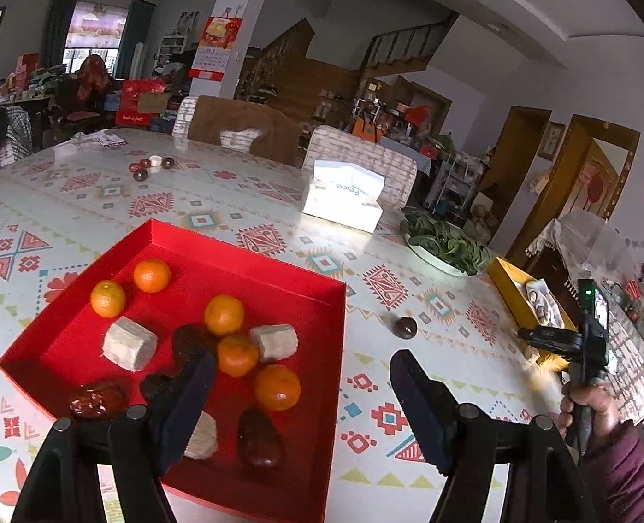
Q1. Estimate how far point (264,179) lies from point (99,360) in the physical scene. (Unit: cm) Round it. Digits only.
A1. 51

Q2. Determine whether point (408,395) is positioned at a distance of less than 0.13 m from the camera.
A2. Yes

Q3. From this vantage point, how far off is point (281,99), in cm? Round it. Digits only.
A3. 340

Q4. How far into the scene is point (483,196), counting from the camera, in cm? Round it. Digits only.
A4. 343

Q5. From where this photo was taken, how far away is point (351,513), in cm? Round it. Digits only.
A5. 13

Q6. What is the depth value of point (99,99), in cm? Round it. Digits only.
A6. 217

